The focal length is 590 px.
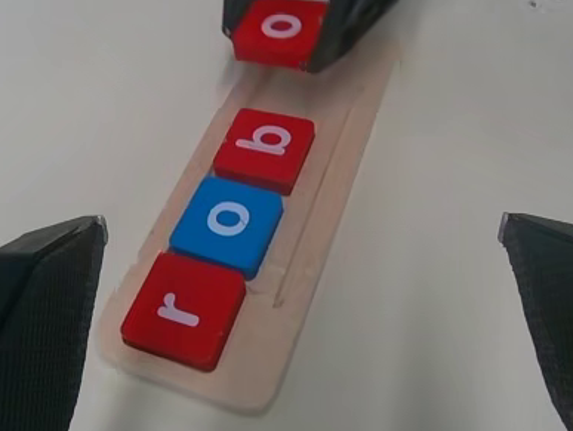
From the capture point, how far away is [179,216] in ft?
0.664

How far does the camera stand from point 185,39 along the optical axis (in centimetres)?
25.9

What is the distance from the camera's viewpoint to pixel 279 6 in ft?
0.708

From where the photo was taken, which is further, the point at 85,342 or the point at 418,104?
the point at 418,104

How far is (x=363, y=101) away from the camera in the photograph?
0.225m

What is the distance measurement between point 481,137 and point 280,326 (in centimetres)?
10.3

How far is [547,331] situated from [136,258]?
0.136m

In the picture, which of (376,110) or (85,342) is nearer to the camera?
(85,342)

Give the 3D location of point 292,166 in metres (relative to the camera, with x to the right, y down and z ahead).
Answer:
(0.002, -0.017, 0.202)

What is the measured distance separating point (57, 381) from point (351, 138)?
15.3 centimetres

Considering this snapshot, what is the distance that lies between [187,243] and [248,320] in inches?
1.27

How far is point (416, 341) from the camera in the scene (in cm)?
17.5

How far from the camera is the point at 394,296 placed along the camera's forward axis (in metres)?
0.183

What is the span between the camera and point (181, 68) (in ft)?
0.816

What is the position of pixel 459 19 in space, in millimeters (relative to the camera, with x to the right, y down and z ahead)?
(75, -85, 251)

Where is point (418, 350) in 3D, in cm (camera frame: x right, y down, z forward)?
(3.8, 3.9, 17.4)

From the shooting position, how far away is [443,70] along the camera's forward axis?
0.235 m

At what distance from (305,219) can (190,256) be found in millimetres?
40

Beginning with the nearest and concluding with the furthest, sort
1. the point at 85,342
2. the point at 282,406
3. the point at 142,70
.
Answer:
the point at 85,342
the point at 282,406
the point at 142,70

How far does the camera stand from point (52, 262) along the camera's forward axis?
0.080 m

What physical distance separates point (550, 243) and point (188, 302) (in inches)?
4.43

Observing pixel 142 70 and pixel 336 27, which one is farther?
pixel 142 70

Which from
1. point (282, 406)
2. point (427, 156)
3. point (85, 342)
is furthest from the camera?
point (427, 156)
